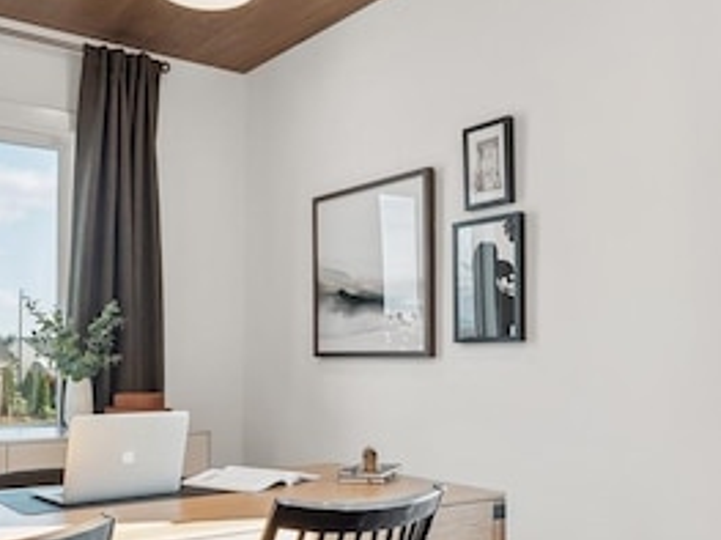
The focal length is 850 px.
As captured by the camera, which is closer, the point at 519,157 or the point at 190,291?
the point at 519,157

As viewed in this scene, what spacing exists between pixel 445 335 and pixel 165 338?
160 cm

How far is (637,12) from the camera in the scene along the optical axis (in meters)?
2.87

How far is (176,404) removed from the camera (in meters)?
4.31

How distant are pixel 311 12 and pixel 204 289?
58.6 inches

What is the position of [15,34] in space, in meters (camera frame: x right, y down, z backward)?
(-1.61, -1.08, -3.94)

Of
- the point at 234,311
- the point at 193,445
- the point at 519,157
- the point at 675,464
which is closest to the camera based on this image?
the point at 675,464

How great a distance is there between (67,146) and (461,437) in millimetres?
2413

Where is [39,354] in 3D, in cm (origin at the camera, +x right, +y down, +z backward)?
(-150, 40, -383)

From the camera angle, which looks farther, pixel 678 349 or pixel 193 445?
pixel 193 445

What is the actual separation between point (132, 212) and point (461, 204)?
1663 mm

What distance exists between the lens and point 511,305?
3144mm

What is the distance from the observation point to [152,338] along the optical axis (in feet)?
13.4

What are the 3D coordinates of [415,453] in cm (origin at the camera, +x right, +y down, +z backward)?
(22, 77, -351)

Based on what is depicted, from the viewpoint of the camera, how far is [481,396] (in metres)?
3.26

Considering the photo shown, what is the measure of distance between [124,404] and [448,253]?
1.51 m

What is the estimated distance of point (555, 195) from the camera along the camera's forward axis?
3.06m

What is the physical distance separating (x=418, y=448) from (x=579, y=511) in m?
0.80

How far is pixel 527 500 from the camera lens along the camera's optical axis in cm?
306

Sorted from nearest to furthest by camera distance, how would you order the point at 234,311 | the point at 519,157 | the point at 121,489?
the point at 121,489, the point at 519,157, the point at 234,311

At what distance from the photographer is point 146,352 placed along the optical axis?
13.3 feet

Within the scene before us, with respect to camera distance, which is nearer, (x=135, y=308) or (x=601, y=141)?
(x=601, y=141)

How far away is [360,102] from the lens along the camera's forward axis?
3.96 metres
